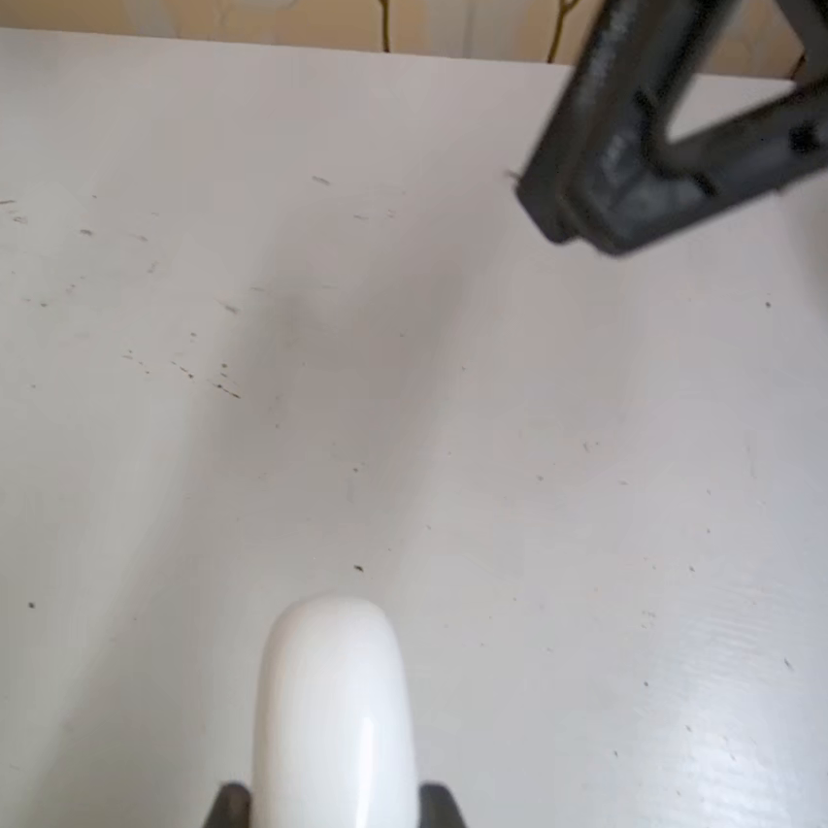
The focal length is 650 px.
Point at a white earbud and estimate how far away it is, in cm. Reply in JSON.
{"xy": [334, 819], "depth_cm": 7.4}
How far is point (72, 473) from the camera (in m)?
0.279
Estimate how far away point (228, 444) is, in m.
0.284
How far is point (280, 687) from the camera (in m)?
0.085
